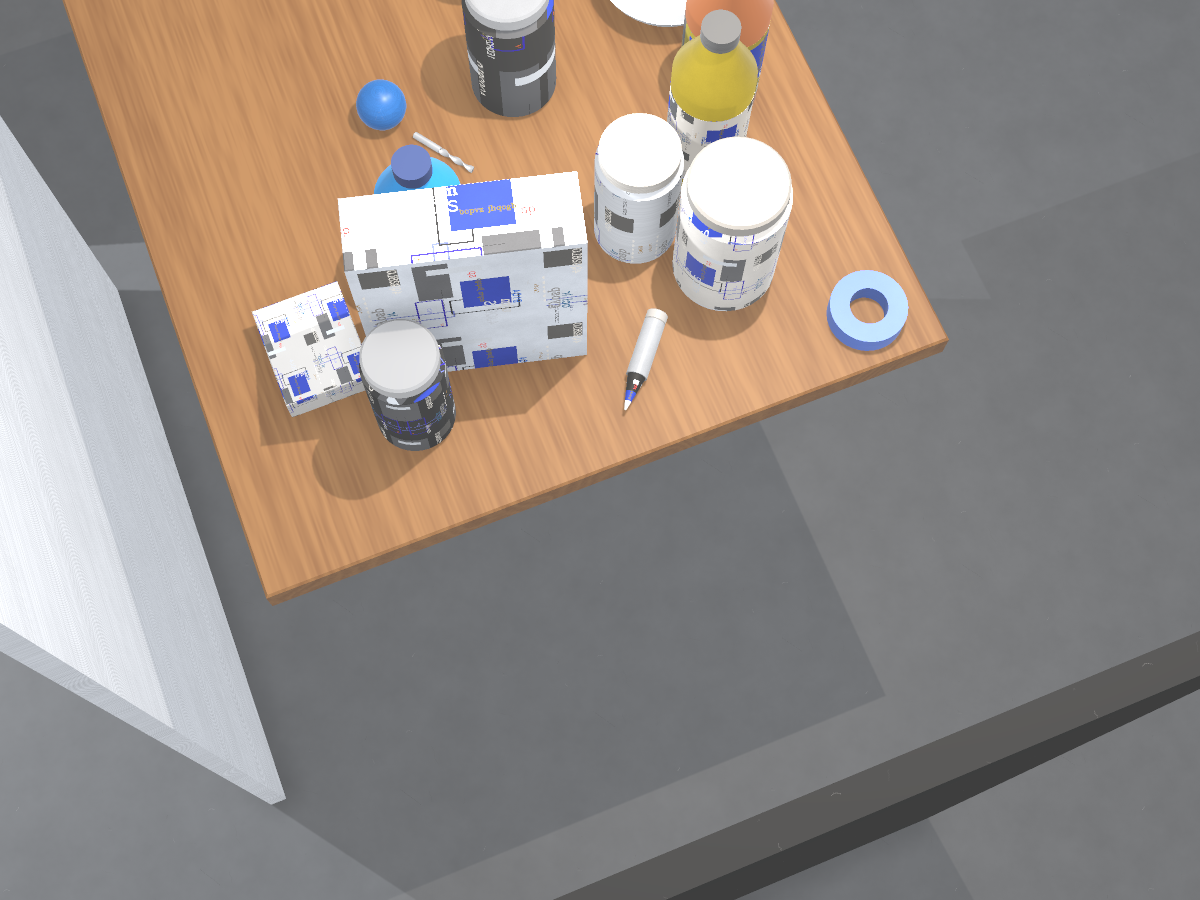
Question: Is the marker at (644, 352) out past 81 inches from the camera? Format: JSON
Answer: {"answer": false}

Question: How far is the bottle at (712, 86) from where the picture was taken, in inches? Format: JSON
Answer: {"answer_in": 47.2}

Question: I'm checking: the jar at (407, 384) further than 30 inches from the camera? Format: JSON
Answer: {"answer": true}

